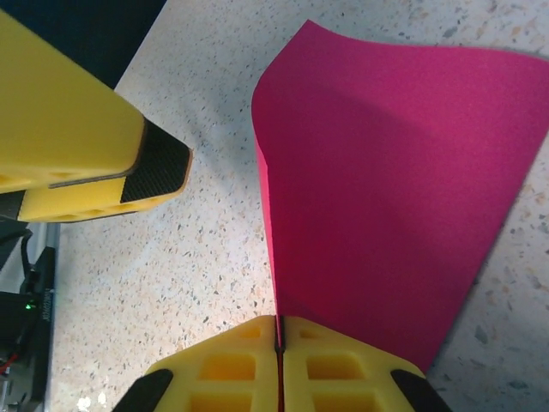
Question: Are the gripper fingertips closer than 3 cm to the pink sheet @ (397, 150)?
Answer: no

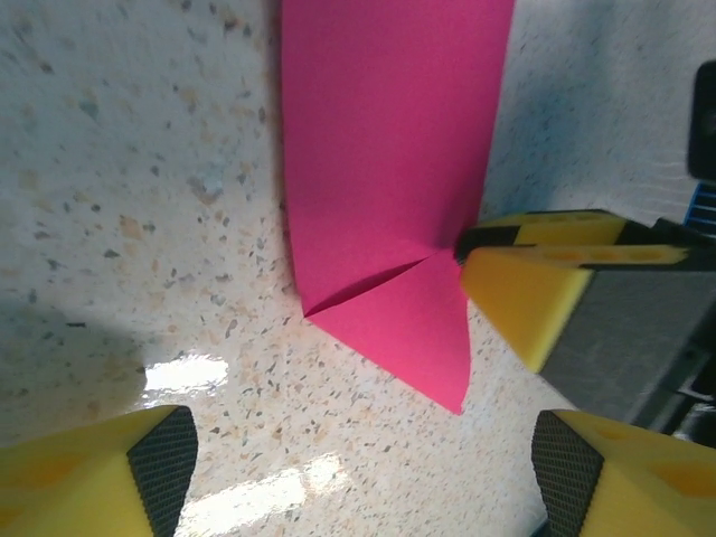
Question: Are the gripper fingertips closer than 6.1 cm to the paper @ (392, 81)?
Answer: no

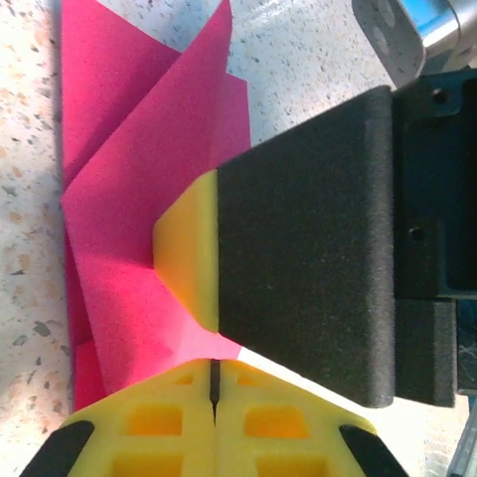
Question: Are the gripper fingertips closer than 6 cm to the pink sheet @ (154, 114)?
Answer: no

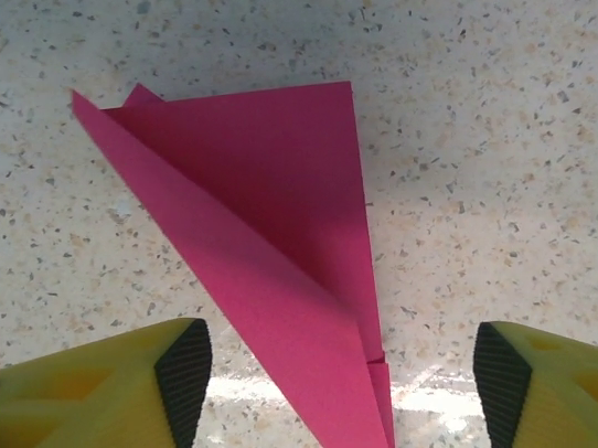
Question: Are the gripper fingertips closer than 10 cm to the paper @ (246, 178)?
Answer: yes

